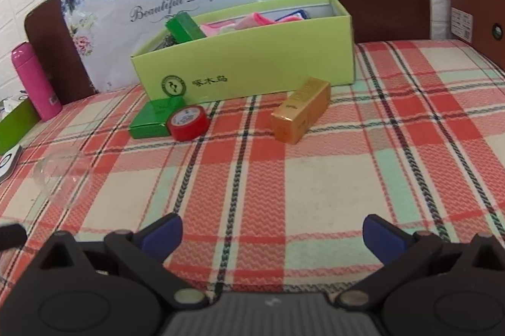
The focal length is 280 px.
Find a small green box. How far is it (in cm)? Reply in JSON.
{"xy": [151, 119], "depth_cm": 32.1}
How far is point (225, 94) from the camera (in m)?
0.35
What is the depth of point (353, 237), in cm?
18.0
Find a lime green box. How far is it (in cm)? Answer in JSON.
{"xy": [273, 58], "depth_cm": 31.4}
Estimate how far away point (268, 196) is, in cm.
22.3
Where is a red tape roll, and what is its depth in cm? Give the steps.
Position in the image: (189, 122)
Edges: (170, 132), (206, 115)
Size in pixels = sqrt((206 - 170)**2 + (132 - 115)**2) = 40 px
Physical size ~ 4.4 cm
Depth = focal length * physical size / size in pixels = 280 * 4.4 / 40 = 30.8 cm
